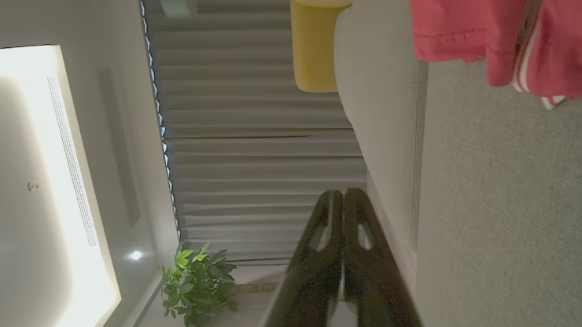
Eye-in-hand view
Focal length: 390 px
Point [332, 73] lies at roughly 2.868 m from the camera.
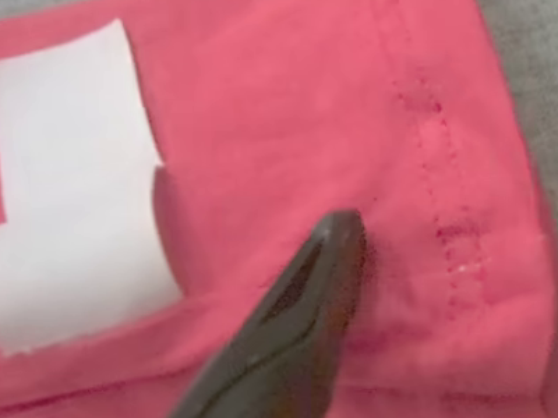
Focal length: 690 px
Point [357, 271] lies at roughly 0.099 m from the camera.
